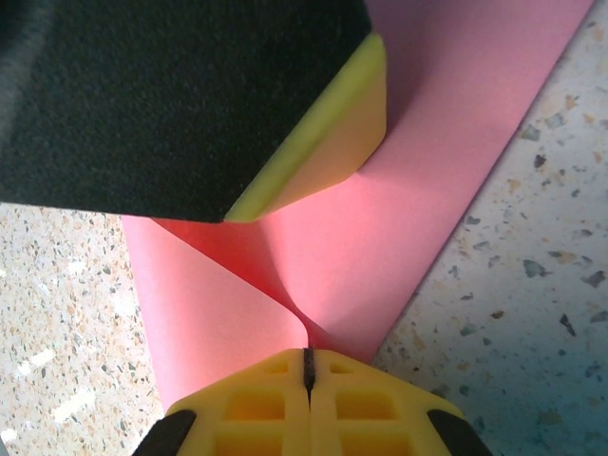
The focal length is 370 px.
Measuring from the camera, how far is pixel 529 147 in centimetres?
7.3

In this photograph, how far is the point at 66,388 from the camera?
162mm

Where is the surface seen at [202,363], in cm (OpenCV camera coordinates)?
(-3.3, 4.3, 12.0)

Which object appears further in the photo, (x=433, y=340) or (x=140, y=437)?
(x=140, y=437)

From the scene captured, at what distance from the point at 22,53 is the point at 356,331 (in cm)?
8.2

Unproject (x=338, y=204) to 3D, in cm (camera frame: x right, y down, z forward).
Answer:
(0.8, -0.7, 9.4)

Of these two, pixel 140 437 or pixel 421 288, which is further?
pixel 140 437

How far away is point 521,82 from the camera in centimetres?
7.3

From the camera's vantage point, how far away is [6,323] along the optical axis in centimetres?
18.7

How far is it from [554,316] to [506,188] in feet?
0.088

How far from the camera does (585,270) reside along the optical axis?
0.069 metres

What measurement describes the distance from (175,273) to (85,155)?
0.271ft

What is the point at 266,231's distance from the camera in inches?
4.14

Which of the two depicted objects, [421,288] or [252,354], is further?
[252,354]

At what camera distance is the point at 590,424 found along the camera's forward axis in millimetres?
70

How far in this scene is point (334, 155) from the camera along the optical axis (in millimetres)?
66

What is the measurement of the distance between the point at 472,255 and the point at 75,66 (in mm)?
75

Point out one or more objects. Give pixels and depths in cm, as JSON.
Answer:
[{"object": "paper", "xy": [399, 209], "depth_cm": 8.6}]
